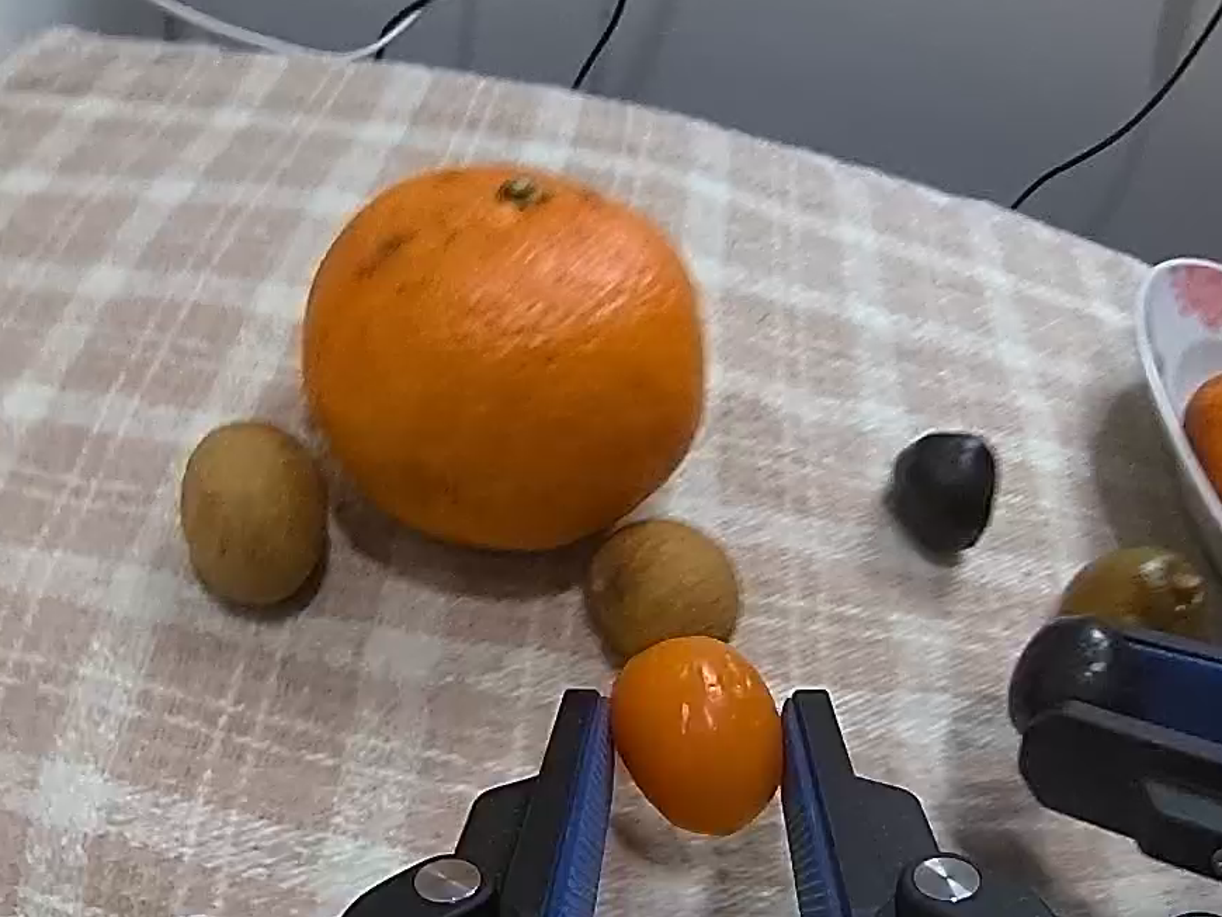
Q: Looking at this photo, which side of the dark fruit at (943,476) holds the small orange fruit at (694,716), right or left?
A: left
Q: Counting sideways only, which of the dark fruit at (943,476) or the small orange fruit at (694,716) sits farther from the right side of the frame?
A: the small orange fruit
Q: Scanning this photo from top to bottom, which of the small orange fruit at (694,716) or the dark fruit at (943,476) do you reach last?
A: the small orange fruit
